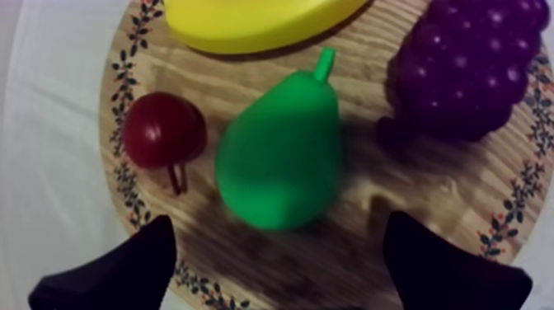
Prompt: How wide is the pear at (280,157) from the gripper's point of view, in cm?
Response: 6.0 centimeters

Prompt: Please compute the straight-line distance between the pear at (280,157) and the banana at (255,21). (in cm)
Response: 7.8 centimeters

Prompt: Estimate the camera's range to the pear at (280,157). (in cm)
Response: 14.3 centimeters

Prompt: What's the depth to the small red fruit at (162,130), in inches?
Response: 7.1 inches

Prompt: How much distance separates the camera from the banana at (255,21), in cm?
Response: 16.4 centimeters

